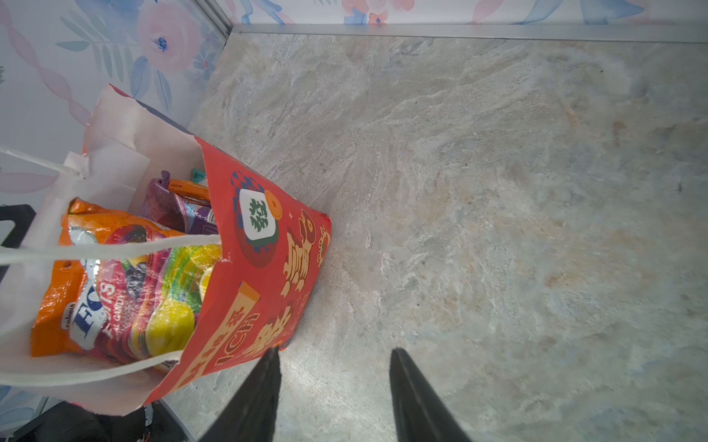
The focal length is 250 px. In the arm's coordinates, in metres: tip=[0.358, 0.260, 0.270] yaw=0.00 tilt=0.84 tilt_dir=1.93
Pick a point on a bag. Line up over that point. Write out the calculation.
Bag: pixel (274, 234)
Where the gripper would land: (405, 319)
Error right in the image ≈ -0.077 m
Error up in the image ≈ 0.071 m
Image right, in the arm's axes = (cos(yaw), sin(yaw)) = (cos(0.00), sin(0.00)) = (1.000, 0.000)
Image up, in the arm's axes = (-sin(yaw), cos(yaw)) = (0.000, 1.000)
Move = error right × image right + error up × image up = -0.077 × (1.000, 0.000) + 0.071 × (0.000, 1.000) = (-0.077, 0.071) m
Goal = tip + move = (0.358, 0.260) + (-0.077, 0.071) = (0.281, 0.331) m
Length of the move = √((-0.077)² + 0.071²) = 0.105 m
Lined up before the move (within 0.02 m)? 0.105 ≥ 0.02, so no
